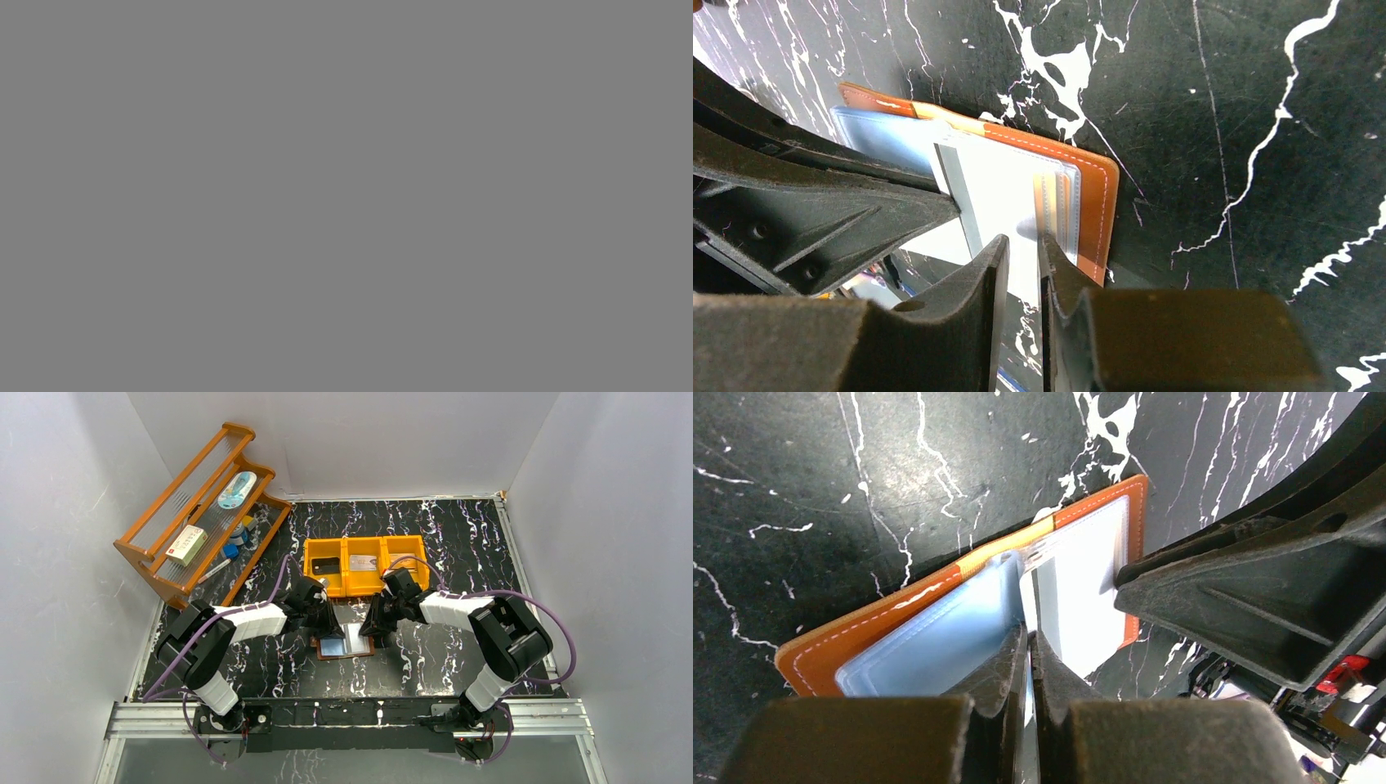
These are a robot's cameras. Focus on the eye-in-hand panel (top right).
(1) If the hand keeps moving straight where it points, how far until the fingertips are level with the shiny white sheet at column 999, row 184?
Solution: 1.8 centimetres
